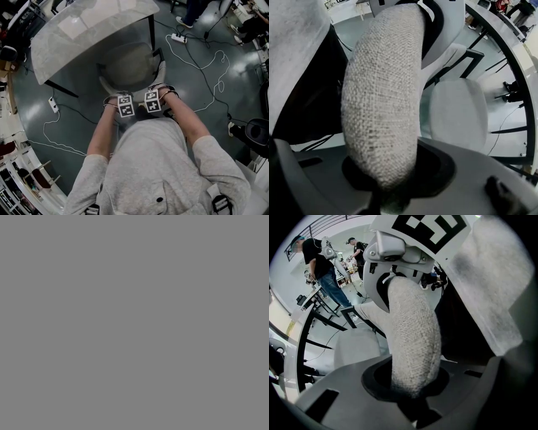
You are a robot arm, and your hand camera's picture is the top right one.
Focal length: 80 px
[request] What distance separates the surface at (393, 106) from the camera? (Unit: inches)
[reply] 2.7 inches.
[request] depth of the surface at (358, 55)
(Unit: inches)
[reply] 2.4 inches.
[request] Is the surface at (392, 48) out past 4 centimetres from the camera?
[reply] Yes.
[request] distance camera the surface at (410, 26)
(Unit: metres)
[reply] 0.067 metres.
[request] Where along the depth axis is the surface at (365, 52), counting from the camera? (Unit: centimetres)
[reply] 6.0 centimetres.
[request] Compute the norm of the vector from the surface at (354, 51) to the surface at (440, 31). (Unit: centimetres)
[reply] 10.8 centimetres.
